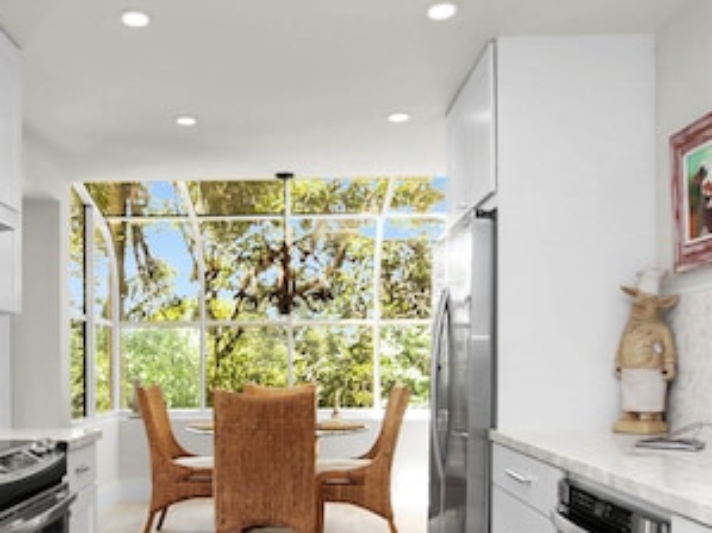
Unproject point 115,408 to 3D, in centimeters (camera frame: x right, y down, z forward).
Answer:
(-214, 126, 620)

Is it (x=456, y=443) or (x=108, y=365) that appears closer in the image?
(x=456, y=443)

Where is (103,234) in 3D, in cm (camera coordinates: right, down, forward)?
(-223, -27, 628)

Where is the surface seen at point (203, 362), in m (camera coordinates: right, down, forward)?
(-1.39, 0.88, 6.47)

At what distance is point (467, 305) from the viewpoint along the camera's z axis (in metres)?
3.07

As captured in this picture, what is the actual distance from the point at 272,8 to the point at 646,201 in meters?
1.63

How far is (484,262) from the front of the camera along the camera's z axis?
9.92 feet

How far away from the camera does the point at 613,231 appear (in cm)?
305

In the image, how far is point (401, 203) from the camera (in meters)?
6.69

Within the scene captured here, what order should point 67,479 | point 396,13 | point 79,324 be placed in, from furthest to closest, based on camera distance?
point 79,324
point 396,13
point 67,479

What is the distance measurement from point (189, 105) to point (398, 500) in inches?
147

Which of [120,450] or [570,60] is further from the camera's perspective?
[120,450]

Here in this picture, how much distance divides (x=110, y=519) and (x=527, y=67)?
415cm

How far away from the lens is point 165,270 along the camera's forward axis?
656 centimetres

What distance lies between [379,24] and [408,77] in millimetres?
588

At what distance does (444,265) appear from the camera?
3628 mm

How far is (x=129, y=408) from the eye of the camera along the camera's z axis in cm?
631

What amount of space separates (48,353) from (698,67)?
13.9 ft

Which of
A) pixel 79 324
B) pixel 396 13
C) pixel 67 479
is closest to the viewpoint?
pixel 67 479

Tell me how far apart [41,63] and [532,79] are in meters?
2.07

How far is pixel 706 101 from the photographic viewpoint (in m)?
2.76

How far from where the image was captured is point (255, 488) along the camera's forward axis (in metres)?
3.79
